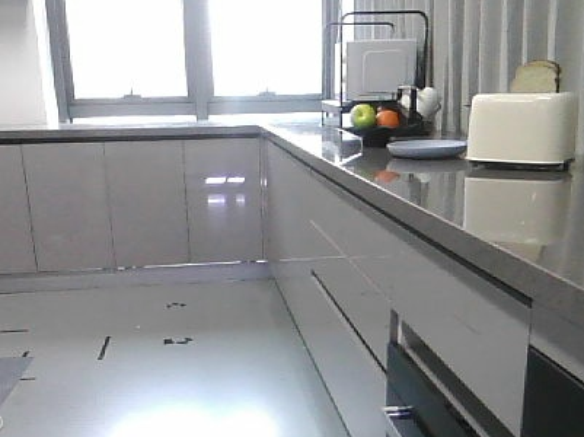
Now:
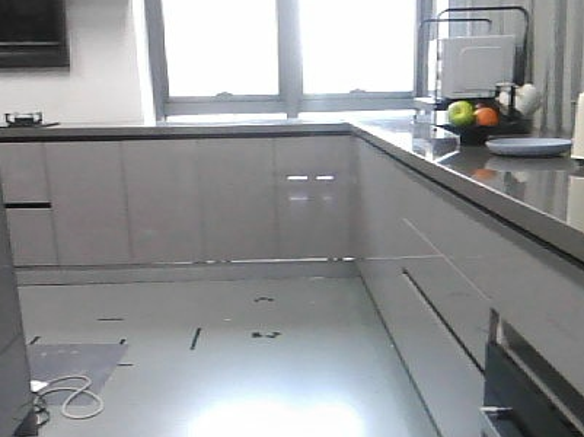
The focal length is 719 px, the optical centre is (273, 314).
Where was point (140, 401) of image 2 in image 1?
[45, 415]
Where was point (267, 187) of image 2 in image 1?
[177, 190]
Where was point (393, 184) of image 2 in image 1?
[300, 186]
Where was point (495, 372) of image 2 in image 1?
[396, 372]
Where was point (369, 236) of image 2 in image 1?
[280, 239]
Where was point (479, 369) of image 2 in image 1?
[382, 369]
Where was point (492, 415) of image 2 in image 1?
[394, 415]
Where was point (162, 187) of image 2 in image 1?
[67, 191]
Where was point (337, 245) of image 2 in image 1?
[249, 247]
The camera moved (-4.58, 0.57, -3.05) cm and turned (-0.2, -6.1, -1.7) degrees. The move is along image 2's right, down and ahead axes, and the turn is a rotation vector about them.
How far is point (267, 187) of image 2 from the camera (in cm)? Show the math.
Same point in image 1: (177, 190)
Lens distortion: small
Without the rotation = (177, 190) rotated by (0.2, 6.1, 1.7) degrees = (258, 187)
Shift in x = 258 − 267 = -9 px, too small to triangulate
Estimated depth ≈ 381.7 cm
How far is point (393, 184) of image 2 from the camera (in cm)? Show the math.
Same point in image 1: (300, 186)
Lens distortion: small
Without the rotation = (300, 186) rotated by (0.2, 6.1, 1.7) degrees = (381, 184)
Shift in x = 381 − 393 = -12 px
Pixels from centre = 381 − 273 = 108 px
Depth = (focal length × move right − pixels from centre × move ahead) ÷ shift = (719 × (-4.58) − 108 × (-3.05)) ÷ (-12) = (-3293.02 − (-329.4)) ÷ (-12) = -2963.62 ÷ (-12) = 247.0 cm
